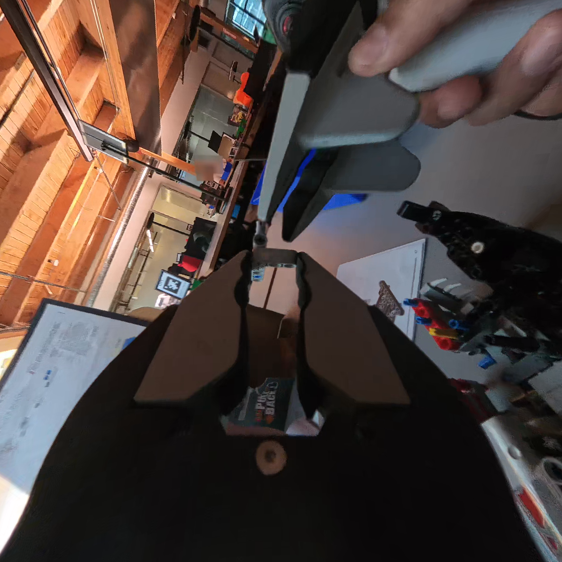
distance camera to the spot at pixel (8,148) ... 326.5 centimeters
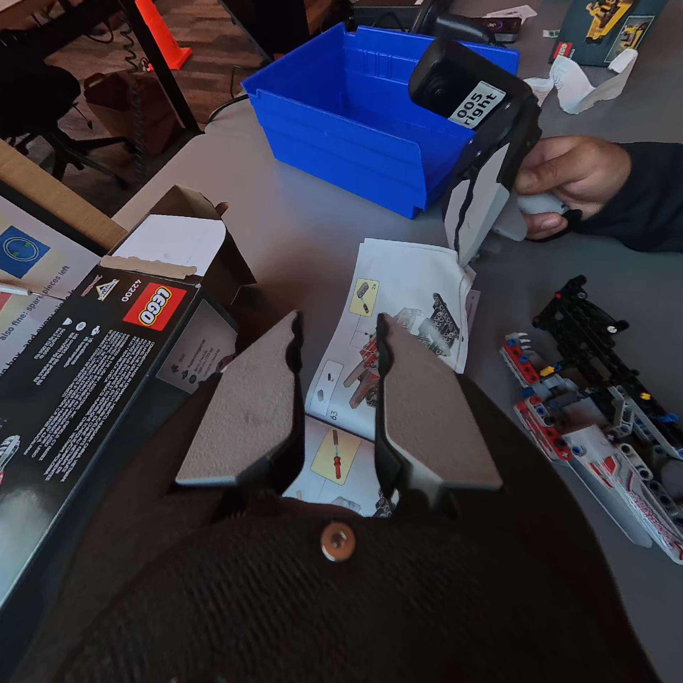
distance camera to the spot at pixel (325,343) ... 31.1 centimeters
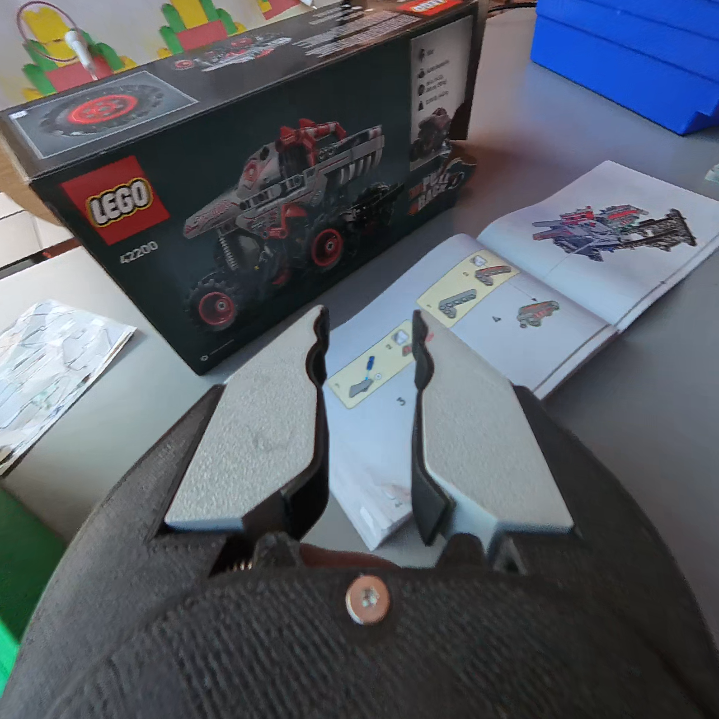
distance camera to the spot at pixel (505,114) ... 41.7 centimeters
